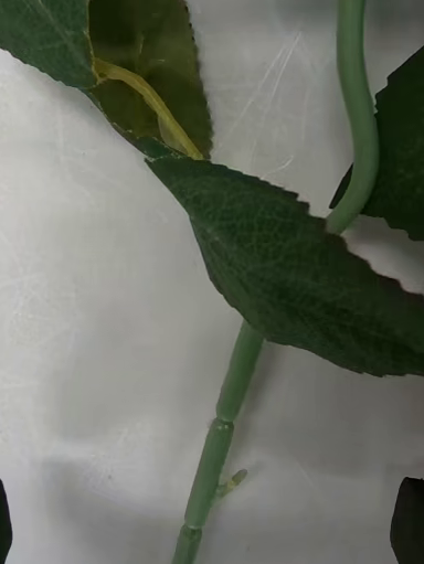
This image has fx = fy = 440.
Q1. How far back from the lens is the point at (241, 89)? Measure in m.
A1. ~0.097 metres

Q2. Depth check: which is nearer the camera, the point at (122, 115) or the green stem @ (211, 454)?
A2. the point at (122, 115)

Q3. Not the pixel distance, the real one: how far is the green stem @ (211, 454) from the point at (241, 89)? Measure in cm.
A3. ~8.8 centimetres

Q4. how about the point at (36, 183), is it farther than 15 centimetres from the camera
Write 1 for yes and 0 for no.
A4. 0

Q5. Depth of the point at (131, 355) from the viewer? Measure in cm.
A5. ~11.4 centimetres

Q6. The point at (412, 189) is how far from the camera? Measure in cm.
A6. ~7.9 centimetres

